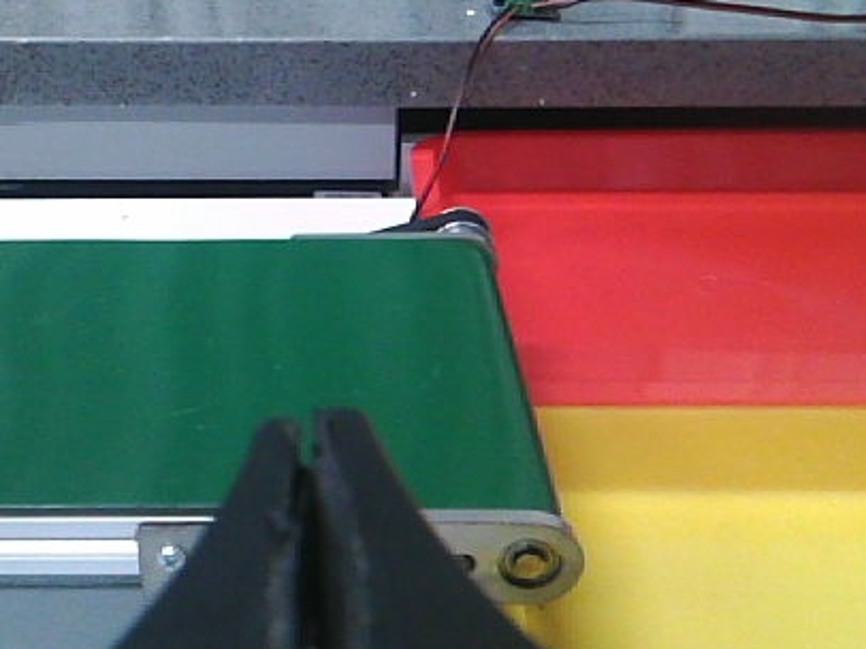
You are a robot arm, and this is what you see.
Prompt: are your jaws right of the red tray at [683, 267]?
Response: no

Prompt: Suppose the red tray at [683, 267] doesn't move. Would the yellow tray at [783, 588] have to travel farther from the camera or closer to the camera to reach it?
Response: farther

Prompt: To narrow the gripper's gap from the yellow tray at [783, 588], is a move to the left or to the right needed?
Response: right

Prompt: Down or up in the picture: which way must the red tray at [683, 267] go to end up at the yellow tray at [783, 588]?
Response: down

